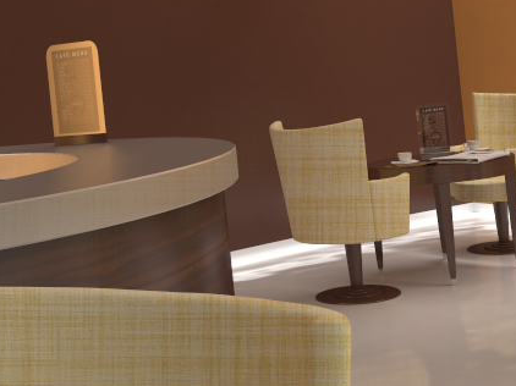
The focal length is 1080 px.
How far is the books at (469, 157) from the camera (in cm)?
629.7
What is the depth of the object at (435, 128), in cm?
657.3
